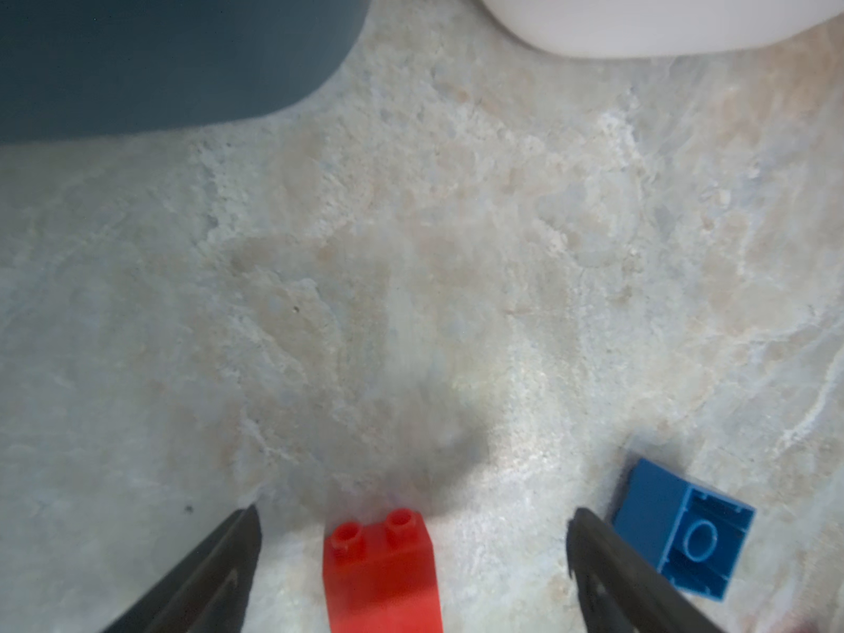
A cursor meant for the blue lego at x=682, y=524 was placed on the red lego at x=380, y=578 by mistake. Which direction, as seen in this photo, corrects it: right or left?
Right.
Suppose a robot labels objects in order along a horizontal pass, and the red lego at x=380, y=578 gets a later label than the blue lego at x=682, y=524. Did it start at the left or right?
Right.
